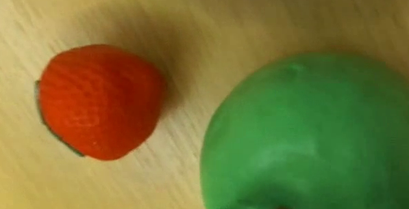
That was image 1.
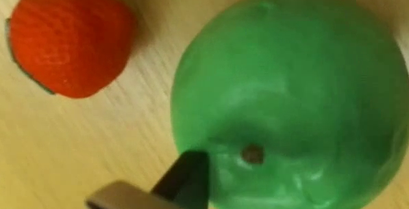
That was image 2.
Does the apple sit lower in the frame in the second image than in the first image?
no
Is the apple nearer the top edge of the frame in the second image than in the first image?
yes
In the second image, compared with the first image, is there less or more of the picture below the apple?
more
